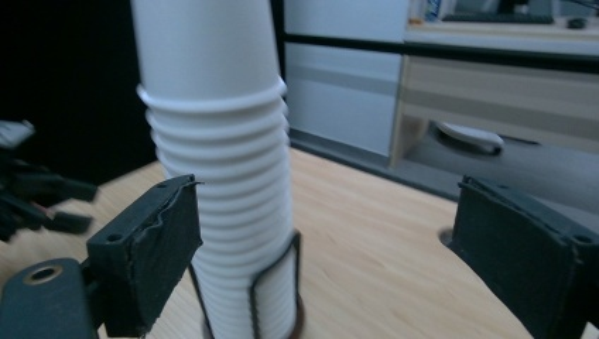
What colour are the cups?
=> White.
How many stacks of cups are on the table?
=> Just one.
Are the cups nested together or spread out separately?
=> They're nested together in one upright stack.
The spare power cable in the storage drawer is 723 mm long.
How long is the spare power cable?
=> 723 mm.
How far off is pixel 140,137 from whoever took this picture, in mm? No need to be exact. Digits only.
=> 1051
